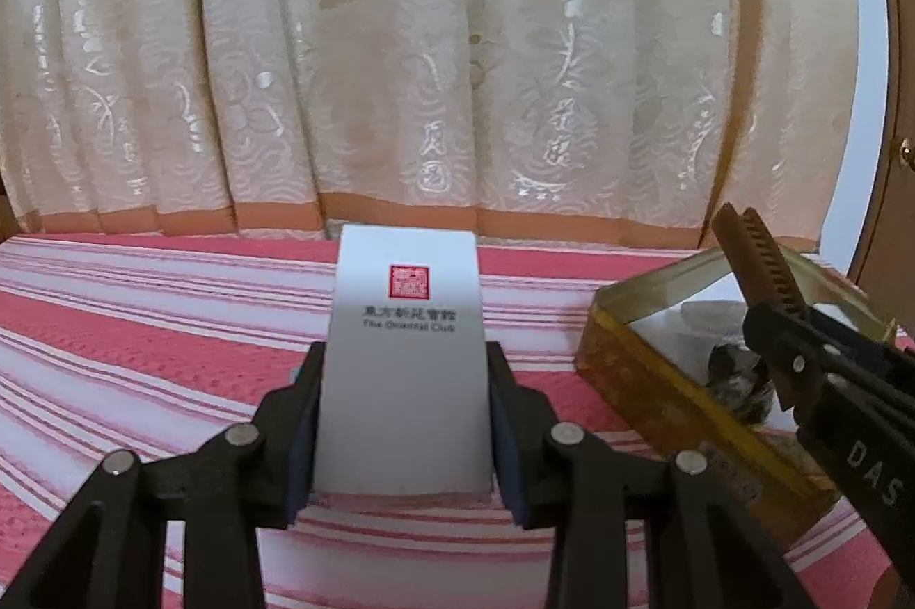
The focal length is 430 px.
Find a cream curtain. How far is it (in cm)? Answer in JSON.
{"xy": [346, 14], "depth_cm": 33.4}
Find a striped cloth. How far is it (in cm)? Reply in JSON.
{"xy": [68, 362], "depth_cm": 22.8}
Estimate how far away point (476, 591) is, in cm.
12.7
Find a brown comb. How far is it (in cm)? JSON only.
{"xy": [758, 258], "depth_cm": 12.6}
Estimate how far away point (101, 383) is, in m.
0.216
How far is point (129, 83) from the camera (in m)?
0.343
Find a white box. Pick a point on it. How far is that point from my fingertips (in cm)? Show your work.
Where the fingertips would meet: at (402, 357), depth ≈ 13.1 cm
White box: at (406, 362), depth ≈ 9.9 cm
Ahead = object depth - fingertip depth = 9.9 - 13.1 = -3.2 cm
Right of the fingertips ≈ 0.1 cm
Down from the fingertips ≈ -0.7 cm
Distance = sqrt(ahead^2 + right^2 + down^2) = sqrt((-3.2)^2 + 0.1^2 + (-0.7)^2) = 3.3 cm
